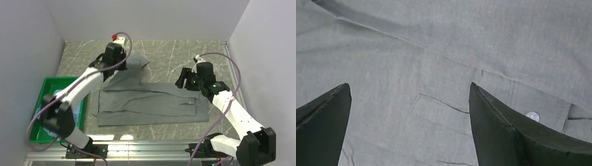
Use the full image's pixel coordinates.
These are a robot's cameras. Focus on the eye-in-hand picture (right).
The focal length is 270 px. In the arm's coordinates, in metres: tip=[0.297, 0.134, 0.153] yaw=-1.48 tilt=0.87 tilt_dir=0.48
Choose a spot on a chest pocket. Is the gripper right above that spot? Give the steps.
Chest pocket: pixel (440, 111)
Where the gripper would land: (471, 64)
Gap right in the picture ≈ -0.033 m
Gap up in the picture ≈ -0.052 m
Picture right, in the arm's axes = (cos(yaw), sin(yaw)) = (cos(-1.48), sin(-1.48)) = (0.091, -0.996)
Picture up, in the arm's axes = (-sin(yaw), cos(yaw)) = (0.996, 0.091)
Move = gap right × picture right + gap up × picture up = -0.033 × (0.091, -0.996) + (-0.052) × (0.996, 0.091) = (-0.055, 0.028) m
Target = tip + move = (0.297, 0.134) + (-0.055, 0.028) = (0.242, 0.162) m
Distance to move = √((-0.055)² + 0.028²) = 0.062 m
Lined up (within 0.02 m)? 0.062 ≥ 0.02, so no
